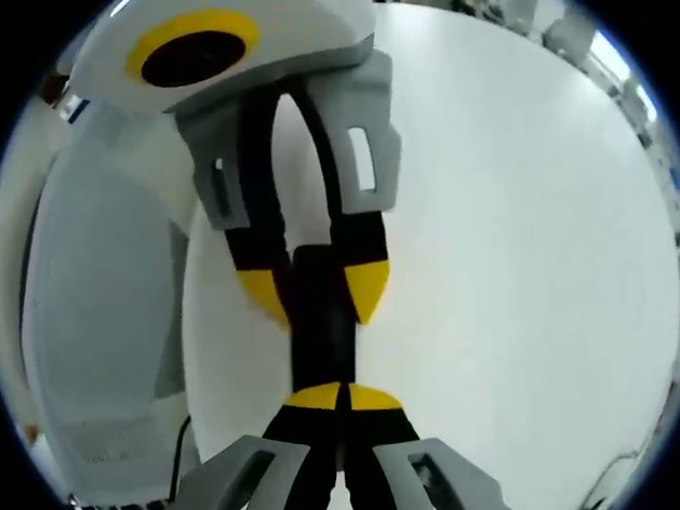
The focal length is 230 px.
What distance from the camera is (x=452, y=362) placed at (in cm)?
12.1

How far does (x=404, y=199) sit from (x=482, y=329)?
0.102 m

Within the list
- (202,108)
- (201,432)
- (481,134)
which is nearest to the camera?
(202,108)

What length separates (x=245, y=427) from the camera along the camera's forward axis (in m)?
0.124

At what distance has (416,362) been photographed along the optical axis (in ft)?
0.407

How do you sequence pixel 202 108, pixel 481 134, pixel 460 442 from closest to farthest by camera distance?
pixel 202 108 < pixel 460 442 < pixel 481 134

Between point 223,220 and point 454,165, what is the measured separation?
0.533ft

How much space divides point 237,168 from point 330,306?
3.46 inches

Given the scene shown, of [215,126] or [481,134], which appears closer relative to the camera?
[215,126]

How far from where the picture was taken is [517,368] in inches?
4.35

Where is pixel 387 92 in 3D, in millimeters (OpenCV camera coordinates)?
(17, -59, 66)

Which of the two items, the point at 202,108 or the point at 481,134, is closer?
the point at 202,108

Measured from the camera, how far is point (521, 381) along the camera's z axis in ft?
0.351

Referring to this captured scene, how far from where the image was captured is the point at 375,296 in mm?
110

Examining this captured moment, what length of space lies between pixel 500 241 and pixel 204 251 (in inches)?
8.84

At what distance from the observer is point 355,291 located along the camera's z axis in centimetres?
10.8

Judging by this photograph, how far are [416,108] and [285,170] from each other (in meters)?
0.132

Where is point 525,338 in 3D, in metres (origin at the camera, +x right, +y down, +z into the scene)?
(0.133, 0.057, 0.115)

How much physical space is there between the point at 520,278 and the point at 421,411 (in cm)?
11.5

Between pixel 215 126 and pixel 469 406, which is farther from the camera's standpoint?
pixel 469 406

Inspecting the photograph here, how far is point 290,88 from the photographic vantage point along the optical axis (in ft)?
0.238

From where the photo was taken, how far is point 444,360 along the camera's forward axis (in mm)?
122

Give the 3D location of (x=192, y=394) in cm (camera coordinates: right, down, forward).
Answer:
(-12.3, 11.4, 13.4)
